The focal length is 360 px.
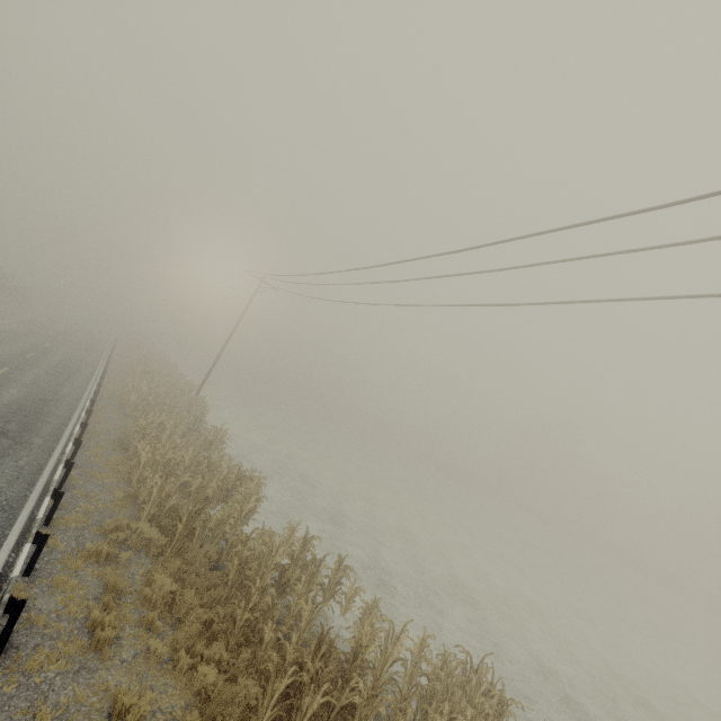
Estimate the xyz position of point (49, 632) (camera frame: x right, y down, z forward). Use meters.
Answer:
(-5.77, 5.04, 6.68)

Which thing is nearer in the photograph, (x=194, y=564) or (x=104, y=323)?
(x=194, y=564)

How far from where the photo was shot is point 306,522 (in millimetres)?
17609

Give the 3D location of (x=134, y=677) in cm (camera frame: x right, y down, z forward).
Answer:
(-410, 576, 655)

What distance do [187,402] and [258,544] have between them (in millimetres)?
17480

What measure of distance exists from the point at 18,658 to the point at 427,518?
26913mm

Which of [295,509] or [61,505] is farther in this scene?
[295,509]

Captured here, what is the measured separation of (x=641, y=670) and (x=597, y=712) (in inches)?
329

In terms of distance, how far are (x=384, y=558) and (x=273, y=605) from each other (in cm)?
990

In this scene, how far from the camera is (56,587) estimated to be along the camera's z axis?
7660 millimetres

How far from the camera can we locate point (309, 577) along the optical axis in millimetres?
10086

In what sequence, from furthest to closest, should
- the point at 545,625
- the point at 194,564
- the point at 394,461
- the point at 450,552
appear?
1. the point at 394,461
2. the point at 450,552
3. the point at 545,625
4. the point at 194,564

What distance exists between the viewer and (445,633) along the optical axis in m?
13.2

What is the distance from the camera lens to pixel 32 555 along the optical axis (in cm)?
757

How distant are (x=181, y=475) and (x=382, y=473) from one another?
2990 cm

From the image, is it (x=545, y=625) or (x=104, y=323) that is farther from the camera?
(x=104, y=323)

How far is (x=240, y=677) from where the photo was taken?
7059 millimetres

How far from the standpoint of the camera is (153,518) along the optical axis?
1166 cm

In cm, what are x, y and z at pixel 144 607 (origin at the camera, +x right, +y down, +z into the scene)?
(-488, 559, 815)

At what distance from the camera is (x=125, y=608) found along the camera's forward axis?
785cm

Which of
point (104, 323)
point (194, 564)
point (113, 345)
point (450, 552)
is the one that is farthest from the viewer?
point (104, 323)
